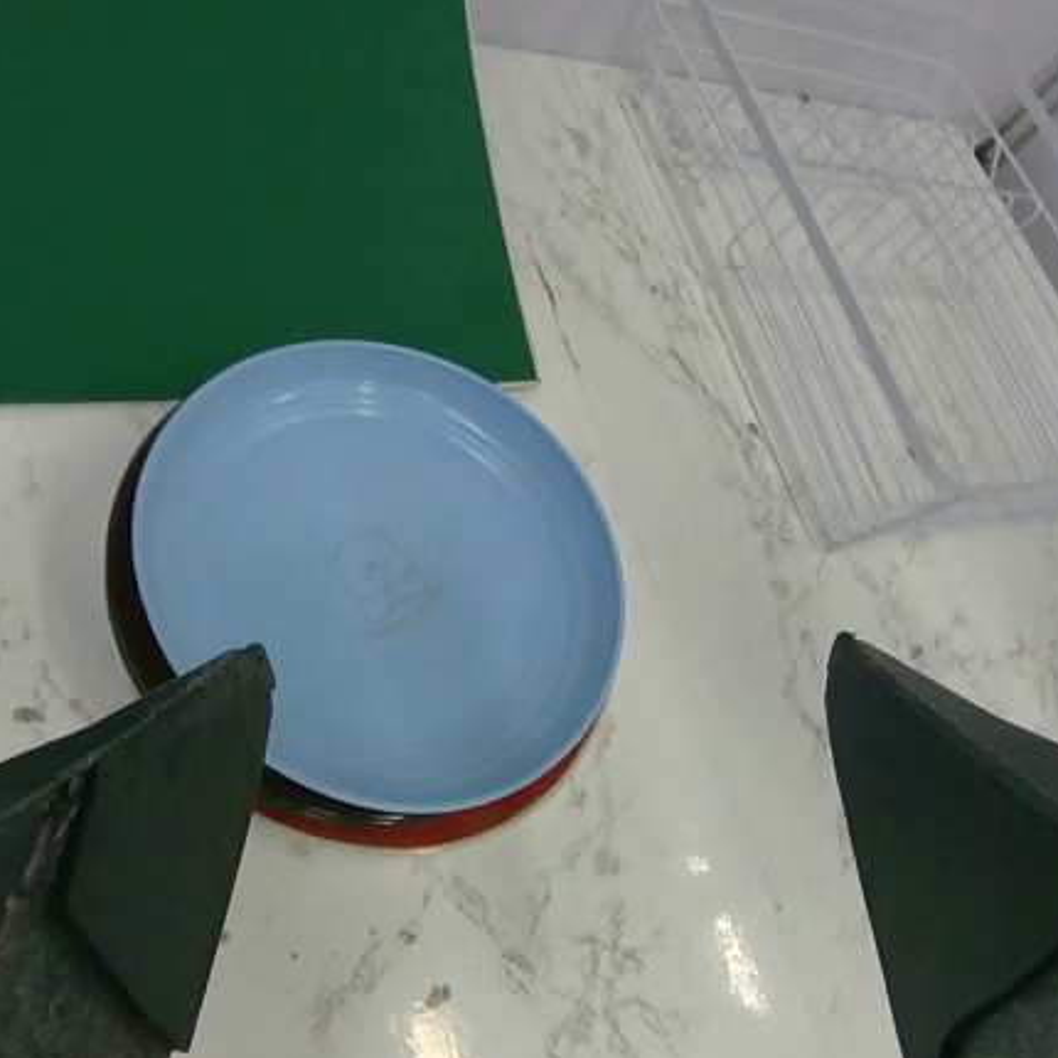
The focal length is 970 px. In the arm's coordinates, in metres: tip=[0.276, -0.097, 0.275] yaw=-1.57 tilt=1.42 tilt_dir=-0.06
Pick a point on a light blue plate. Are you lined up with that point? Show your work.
Light blue plate: at (357, 510)
Spot straight below the gripper: (285, 929)
Gap right in the picture ≈ 0.000 m
Gap up in the picture ≈ 0.155 m
Picture right, in the arm's axes = (cos(yaw), sin(yaw)) = (cos(-1.57), sin(-1.57)) = (0.001, -1.000)
Picture up, in the arm's axes = (-sin(yaw), cos(yaw)) = (1.000, 0.001)
Move = gap right × picture right + gap up × picture up = 0.000 × (0.001, -1.000) + 0.155 × (1.000, 0.001) = (0.155, 0.000) m
New position = tip + move = (0.276, -0.097) + (0.155, 0.000) = (0.431, -0.097) m
Length of the move = √(0.155² + 0.000²) = 0.155 m
Lined up (within 0.02 m)? 0.155 ≥ 0.02, so no
